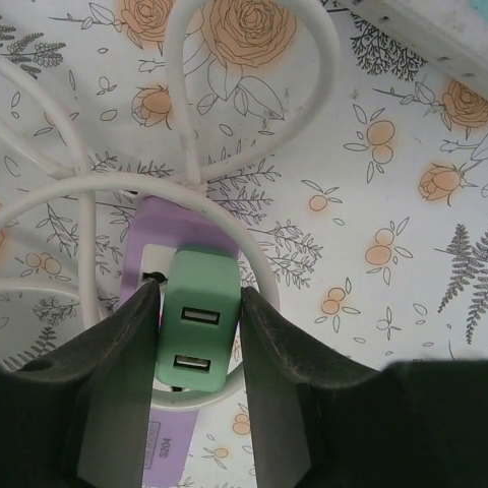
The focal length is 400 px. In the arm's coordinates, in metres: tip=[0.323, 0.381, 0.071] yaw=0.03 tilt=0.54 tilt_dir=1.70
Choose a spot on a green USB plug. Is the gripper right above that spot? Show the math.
Green USB plug: pixel (199, 330)
Spot straight below the gripper: (198, 293)
Error right in the image ≈ 0.002 m
Error up in the image ≈ -0.004 m
Image right, in the arm's axes = (cos(yaw), sin(yaw)) = (cos(0.03), sin(0.03)) = (1.000, 0.030)
Image up, in the arm's axes = (-sin(yaw), cos(yaw)) = (-0.030, 1.000)
Move = error right × image right + error up × image up = 0.002 × (1.000, 0.030) + (-0.004) × (-0.030, 1.000) = (0.002, -0.004) m
New position = tip + move = (0.323, 0.381) + (0.002, -0.004) = (0.325, 0.377) m
Distance to move = √(0.002² + (-0.004)²) = 0.004 m
Lined up (within 0.02 m)? 0.004 < 0.02, so yes
